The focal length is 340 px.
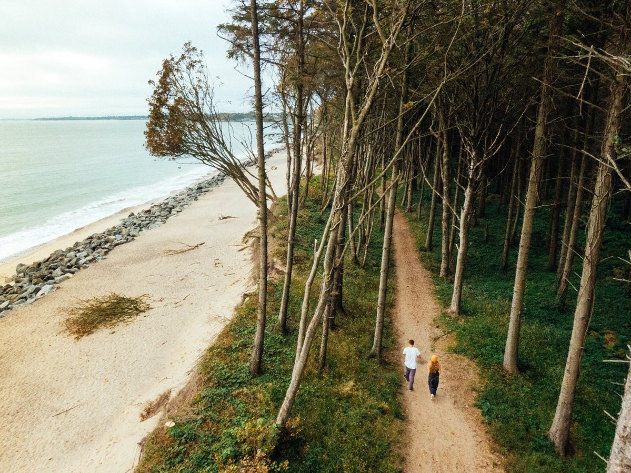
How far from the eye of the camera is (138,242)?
26400mm

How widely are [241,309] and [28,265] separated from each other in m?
20.3

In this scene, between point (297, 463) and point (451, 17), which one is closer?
point (297, 463)

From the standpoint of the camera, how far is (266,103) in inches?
497

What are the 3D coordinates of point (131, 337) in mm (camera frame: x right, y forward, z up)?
(-8026, 14755, -4403)

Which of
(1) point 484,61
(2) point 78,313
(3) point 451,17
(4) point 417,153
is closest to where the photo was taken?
(3) point 451,17

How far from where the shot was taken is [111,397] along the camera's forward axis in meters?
11.6

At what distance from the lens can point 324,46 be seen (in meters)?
12.5

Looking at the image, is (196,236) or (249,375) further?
(196,236)

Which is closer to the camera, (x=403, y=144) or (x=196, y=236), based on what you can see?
(x=403, y=144)

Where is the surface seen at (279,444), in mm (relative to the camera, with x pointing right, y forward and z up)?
(-841, 7953, -4896)

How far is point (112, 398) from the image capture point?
11567mm

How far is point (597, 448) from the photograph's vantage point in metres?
7.86

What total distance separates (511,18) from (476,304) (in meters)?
10.5

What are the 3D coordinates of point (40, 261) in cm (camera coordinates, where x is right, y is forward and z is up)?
(-1983, 2445, -182)

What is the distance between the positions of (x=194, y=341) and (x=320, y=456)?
800 cm

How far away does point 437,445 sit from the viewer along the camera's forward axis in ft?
28.5

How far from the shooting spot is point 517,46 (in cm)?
1162

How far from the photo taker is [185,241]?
25.8 m

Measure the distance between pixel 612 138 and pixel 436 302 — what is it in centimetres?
1011

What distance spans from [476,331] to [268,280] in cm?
950

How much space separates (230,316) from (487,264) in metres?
14.3

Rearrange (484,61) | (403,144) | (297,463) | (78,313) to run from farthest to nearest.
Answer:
(78,313), (484,61), (297,463), (403,144)
